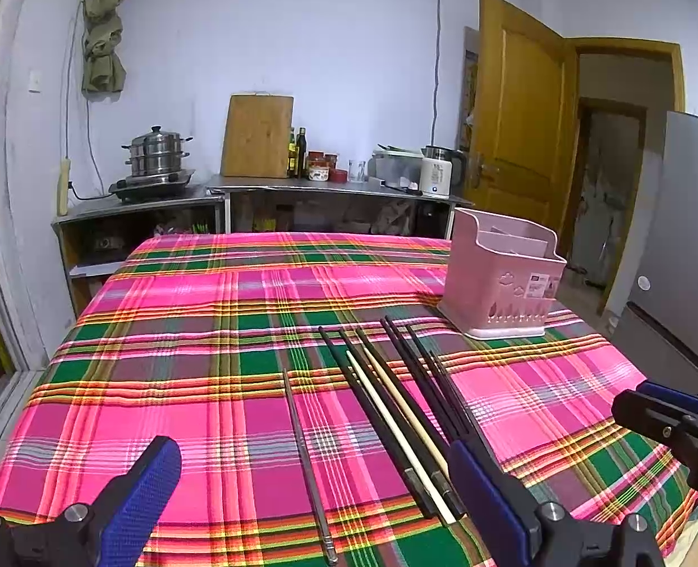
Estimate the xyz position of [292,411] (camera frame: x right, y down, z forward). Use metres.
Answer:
(-0.044, 0.100, 0.254)

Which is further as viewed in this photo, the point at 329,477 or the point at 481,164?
the point at 481,164

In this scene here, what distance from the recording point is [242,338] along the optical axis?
0.340 meters

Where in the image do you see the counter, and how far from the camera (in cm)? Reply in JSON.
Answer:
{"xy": [193, 196], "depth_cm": 121.2}

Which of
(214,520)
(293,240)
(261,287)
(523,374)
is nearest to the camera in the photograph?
(214,520)

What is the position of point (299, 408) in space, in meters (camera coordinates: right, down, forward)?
(-0.039, 0.099, 0.260)

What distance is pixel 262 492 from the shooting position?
7.16 inches

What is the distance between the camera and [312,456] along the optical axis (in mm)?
216

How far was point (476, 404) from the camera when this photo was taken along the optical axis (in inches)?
11.23

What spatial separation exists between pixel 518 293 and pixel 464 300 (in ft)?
0.229

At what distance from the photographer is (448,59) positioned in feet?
5.509

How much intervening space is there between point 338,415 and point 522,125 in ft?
6.314

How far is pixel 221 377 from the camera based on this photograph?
281mm

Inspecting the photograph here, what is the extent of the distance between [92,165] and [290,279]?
1.542 m

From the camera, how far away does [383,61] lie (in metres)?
1.615

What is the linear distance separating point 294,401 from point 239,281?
0.255 metres

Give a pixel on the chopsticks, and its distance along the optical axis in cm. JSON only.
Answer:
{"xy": [396, 415], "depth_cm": 26.2}

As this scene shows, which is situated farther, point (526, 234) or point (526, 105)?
point (526, 105)

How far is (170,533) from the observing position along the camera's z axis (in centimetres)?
14.0
